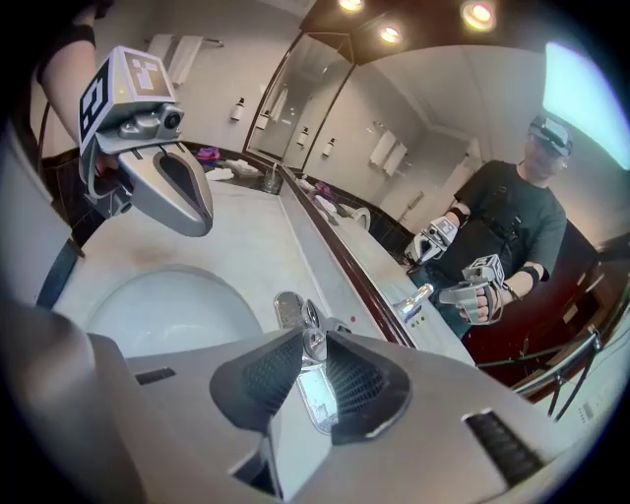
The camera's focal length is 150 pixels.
### Checking: how far is the handle at pixel (311, 339) from my camera right now (inches)? Round it. Digits only.
6

### Can you tell me whether the spot at pixel (330, 126) or the spot at pixel (376, 216) is closer to the camera?
spot at pixel (330, 126)

### Estimate depth: the spot at pixel (385, 306). Use inches. Round it. Digits only.
9

### Compared with the spot at pixel (192, 178), is the spot at pixel (417, 142) farther from the camera? (yes/no)
yes

### How far away from the viewer does the spot at pixel (425, 220) sit (inches)? Round it. Digits only.
54

